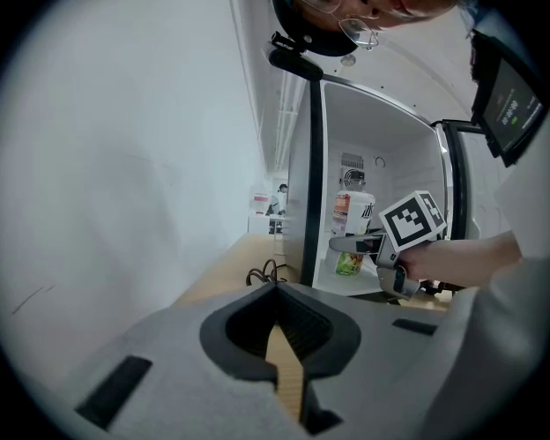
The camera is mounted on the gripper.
Farther one, the bottle at pixel 351,214 or the spot at pixel 203,145? The spot at pixel 203,145.
Which is further into the scene, the spot at pixel 313,173 or the spot at pixel 328,147? The spot at pixel 328,147.
what's the real distance the spot at pixel 209,192 to the bottle at pixel 351,214
No need to be exact. 640 mm.
Tell me how far into the scene the spot at pixel 217,214 sits, measured from the camera. No need to be exact. 758 mm.
Looking at this photo, what's the depth of the spot at pixel 234,204? No need to be exact. 1139 mm.
If I'm looking through this camera, how far away is the spot at pixel 379,198? No need to be exact. 407 mm.
